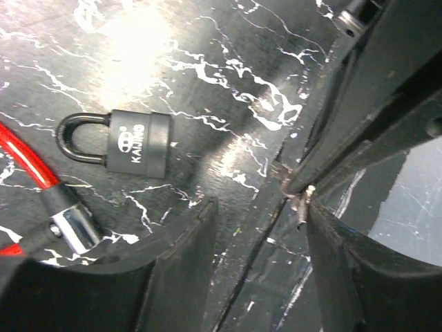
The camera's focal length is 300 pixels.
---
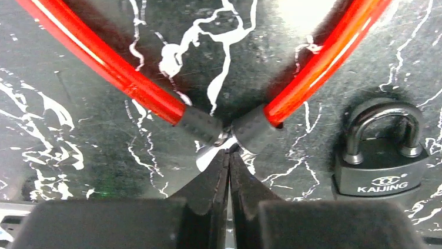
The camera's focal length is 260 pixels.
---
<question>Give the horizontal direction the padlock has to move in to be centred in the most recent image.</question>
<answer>left</answer>
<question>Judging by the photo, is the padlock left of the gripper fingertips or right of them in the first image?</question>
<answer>left</answer>
